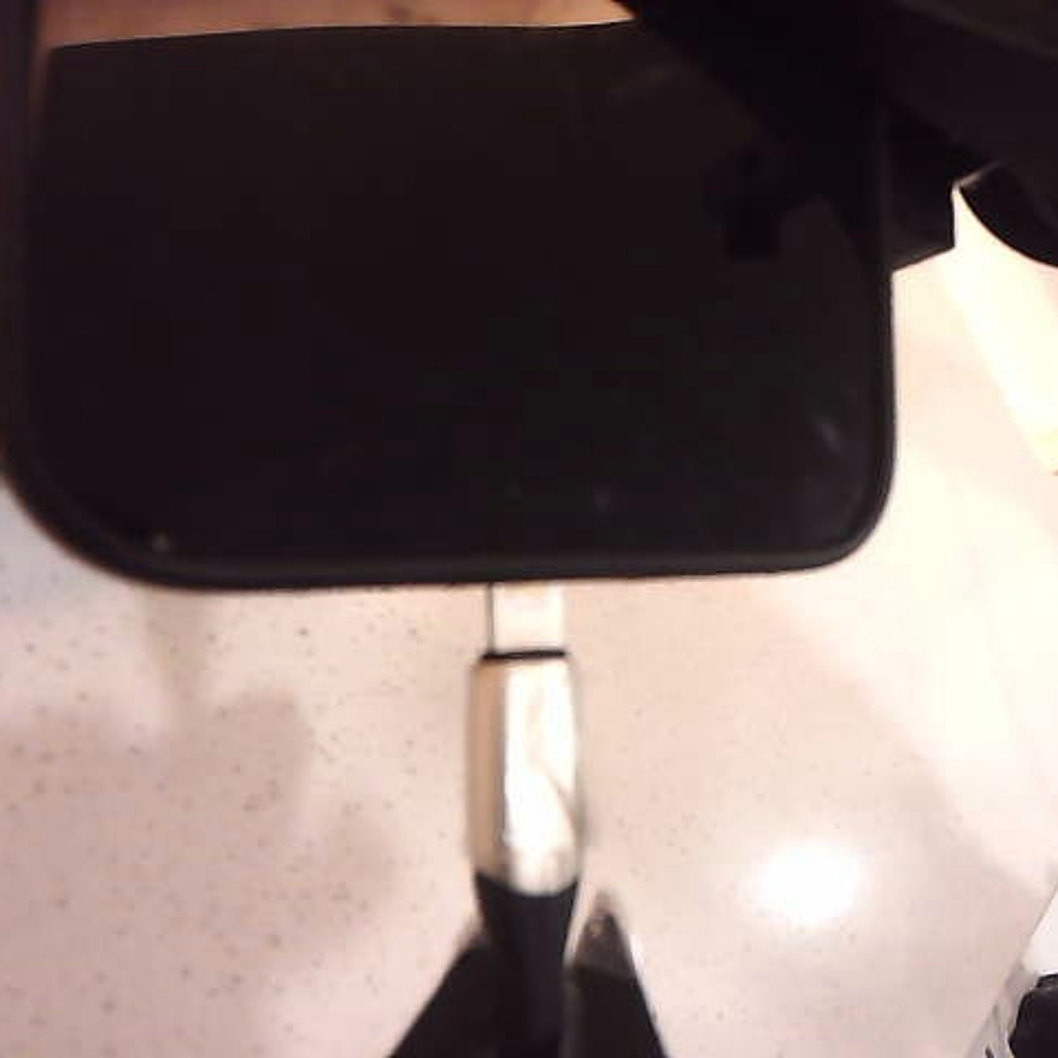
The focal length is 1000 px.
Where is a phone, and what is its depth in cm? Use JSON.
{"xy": [411, 303], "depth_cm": 7.7}
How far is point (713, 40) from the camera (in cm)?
9.3
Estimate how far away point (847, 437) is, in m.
0.098
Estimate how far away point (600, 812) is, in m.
0.218
